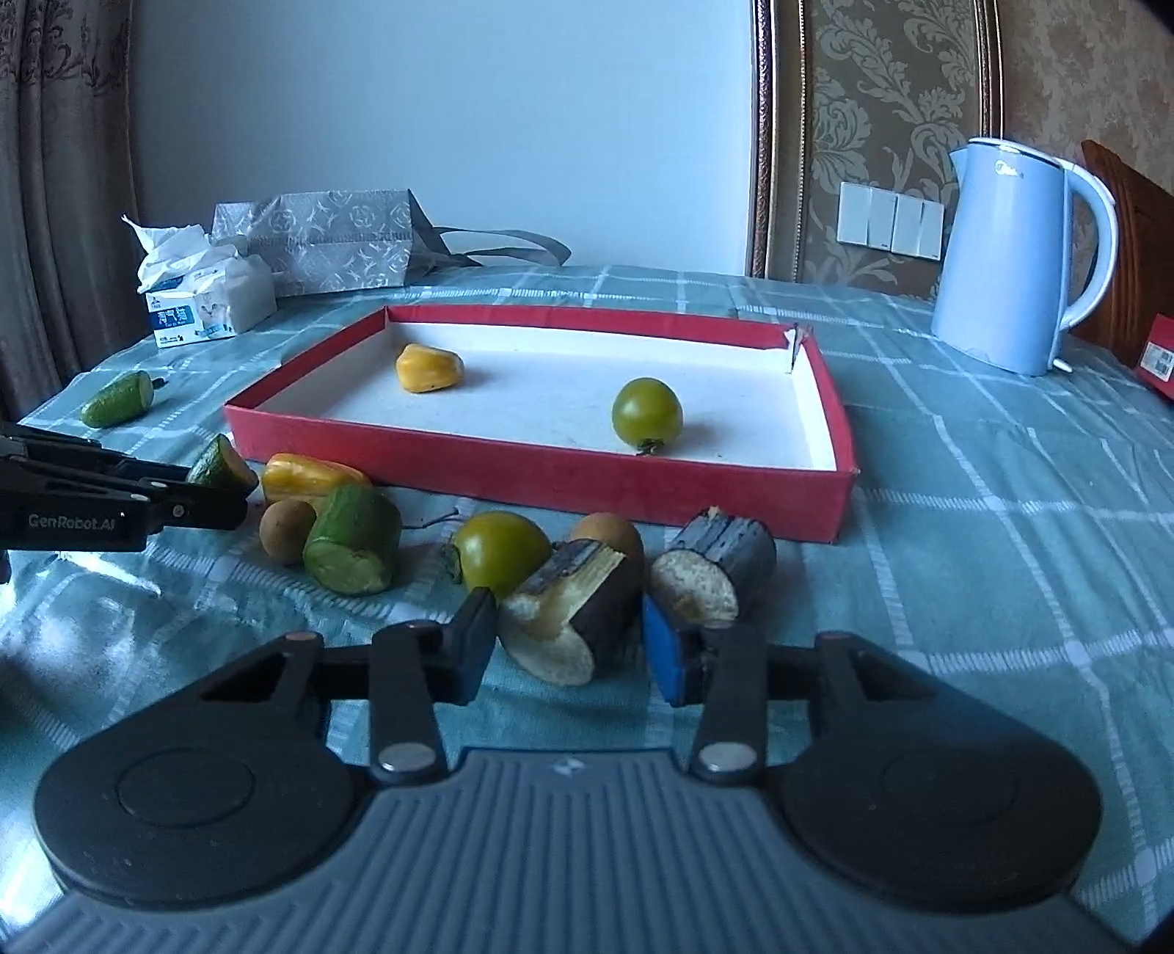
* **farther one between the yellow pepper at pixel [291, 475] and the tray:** the tray
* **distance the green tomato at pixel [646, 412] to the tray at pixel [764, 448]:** 6.9 centimetres
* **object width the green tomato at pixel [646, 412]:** 3.4 centimetres
